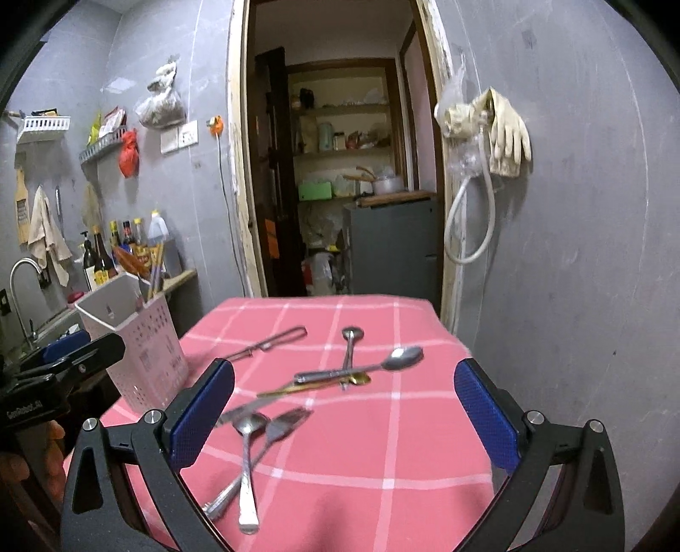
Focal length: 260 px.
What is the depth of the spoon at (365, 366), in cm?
33.5
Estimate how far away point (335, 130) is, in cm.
184.0
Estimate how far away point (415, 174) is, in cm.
173.0
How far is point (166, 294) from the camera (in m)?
0.695
